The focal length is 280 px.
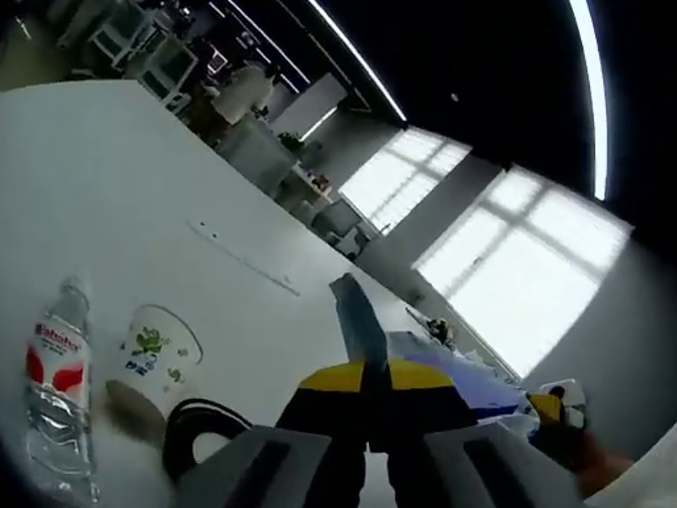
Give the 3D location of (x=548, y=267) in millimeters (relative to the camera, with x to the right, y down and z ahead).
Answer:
(1921, 158, 2031)

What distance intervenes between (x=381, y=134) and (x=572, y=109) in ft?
12.81

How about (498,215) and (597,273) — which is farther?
(498,215)

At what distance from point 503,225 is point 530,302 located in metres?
0.93

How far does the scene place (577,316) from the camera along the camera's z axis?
1647mm

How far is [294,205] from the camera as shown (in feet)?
11.89

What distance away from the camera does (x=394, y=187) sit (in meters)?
4.06

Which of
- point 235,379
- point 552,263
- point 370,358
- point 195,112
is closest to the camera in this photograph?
point 370,358

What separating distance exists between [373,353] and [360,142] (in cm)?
588.2

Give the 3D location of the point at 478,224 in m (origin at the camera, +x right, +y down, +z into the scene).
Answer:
(1.551, -0.321, 2.797)

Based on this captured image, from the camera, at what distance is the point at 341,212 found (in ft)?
11.03

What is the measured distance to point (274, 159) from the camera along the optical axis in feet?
5.36

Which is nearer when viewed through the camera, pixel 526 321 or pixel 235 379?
pixel 235 379

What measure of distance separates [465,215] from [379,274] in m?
1.24

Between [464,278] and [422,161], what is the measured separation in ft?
7.10

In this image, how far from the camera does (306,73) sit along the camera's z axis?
16.590 feet

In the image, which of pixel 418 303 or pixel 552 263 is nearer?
pixel 552 263

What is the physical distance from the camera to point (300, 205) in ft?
10.76

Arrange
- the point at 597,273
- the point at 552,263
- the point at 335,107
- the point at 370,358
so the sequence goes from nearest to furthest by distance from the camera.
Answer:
the point at 370,358, the point at 597,273, the point at 552,263, the point at 335,107

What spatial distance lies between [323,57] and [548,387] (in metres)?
6.28

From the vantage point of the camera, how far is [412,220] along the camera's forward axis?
3439 mm

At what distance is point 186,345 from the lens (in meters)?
0.20

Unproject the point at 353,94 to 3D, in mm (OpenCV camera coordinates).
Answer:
(239, -3505, 5394)
